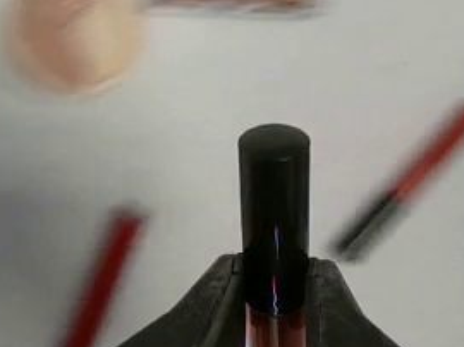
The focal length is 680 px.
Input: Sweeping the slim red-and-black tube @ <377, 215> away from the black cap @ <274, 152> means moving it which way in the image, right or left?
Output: right
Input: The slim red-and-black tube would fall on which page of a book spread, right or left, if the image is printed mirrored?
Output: left
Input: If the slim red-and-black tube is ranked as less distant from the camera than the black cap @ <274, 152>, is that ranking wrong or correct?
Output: wrong
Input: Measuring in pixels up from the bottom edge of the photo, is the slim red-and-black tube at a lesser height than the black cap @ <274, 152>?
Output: yes
